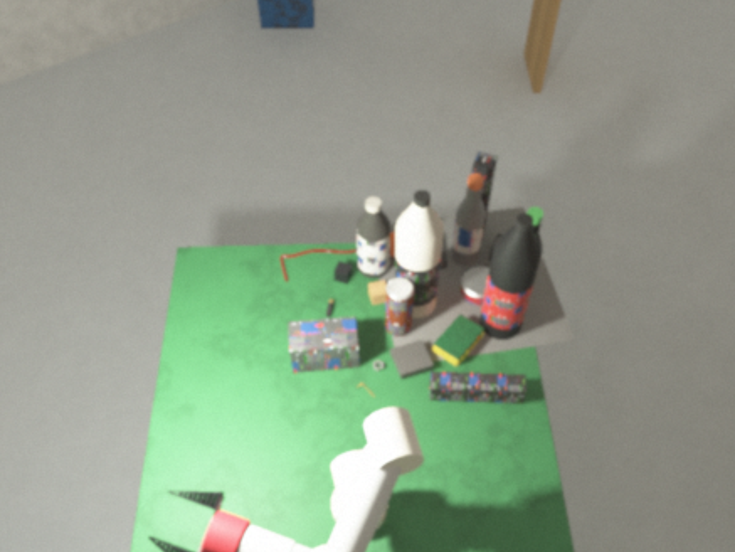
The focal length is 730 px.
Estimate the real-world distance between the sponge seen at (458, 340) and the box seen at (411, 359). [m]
0.10 meters
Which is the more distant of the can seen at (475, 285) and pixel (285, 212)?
pixel (285, 212)
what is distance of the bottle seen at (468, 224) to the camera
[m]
1.51 meters
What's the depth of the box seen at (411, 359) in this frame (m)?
1.44 meters
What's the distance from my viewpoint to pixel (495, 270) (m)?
1.35 meters
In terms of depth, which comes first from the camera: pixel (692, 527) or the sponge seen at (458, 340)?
the sponge seen at (458, 340)
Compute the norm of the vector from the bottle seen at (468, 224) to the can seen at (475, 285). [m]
0.13 meters
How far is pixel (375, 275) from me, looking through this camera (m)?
1.58 meters
